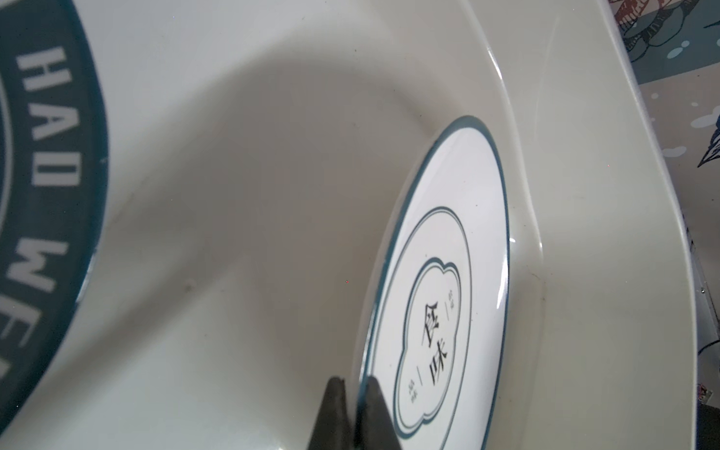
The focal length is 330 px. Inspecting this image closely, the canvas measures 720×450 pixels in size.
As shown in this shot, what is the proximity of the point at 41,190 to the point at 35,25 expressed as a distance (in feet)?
0.12

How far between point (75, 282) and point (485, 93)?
0.18 meters

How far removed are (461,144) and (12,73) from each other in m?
0.15

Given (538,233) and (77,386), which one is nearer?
(77,386)

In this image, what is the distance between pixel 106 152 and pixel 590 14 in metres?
0.17

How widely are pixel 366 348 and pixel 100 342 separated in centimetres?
8.3

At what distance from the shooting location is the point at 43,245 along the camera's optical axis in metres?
0.07

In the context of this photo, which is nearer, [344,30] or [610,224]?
[344,30]

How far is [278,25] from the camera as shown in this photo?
13.5cm

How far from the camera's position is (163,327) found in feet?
0.37

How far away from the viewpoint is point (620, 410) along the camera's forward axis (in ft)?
0.65

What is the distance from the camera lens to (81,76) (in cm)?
7.3

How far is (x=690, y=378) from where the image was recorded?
0.19 meters

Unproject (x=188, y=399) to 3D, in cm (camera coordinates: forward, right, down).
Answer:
(11.7, -6.1, 5.7)

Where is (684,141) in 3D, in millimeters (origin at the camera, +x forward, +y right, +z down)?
(482, 467, -113)

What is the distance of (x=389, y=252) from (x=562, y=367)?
17.6cm

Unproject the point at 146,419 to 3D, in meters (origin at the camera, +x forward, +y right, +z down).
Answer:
(0.110, -0.070, 0.059)

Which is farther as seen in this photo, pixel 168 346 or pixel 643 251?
pixel 643 251

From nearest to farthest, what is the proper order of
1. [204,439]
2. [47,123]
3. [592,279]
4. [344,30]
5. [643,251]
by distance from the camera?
[47,123]
[204,439]
[344,30]
[643,251]
[592,279]

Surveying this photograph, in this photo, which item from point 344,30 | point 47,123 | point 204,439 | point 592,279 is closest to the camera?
point 47,123

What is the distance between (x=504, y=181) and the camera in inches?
7.48

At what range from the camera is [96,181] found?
2.96 inches

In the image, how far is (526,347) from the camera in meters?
0.23
